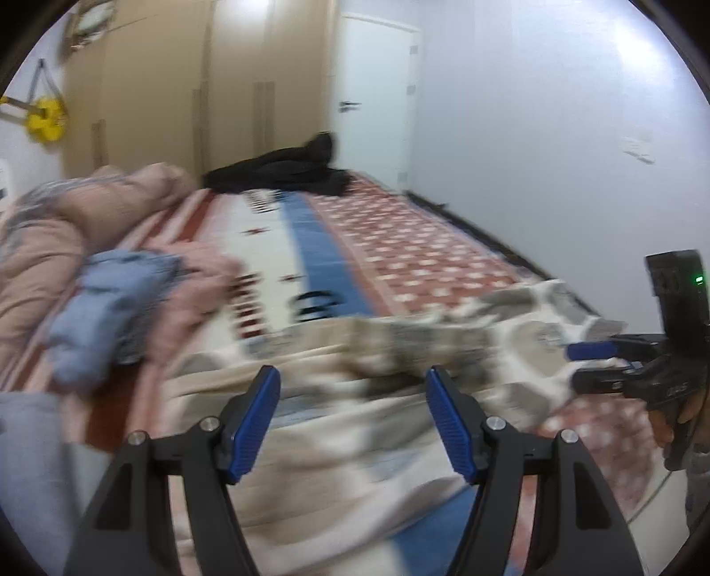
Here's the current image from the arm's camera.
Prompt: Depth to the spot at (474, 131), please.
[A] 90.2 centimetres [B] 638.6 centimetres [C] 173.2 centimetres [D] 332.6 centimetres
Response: [C]

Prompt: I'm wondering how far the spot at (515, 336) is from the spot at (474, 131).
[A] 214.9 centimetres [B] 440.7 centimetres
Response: [A]

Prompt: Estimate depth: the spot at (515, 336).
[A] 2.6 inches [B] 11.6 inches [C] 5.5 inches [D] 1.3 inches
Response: [B]

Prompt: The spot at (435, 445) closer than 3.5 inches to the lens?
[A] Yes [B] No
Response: [B]

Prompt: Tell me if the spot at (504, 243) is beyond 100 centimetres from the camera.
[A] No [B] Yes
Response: [B]

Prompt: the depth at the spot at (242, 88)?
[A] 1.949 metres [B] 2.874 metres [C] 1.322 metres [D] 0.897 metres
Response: [C]

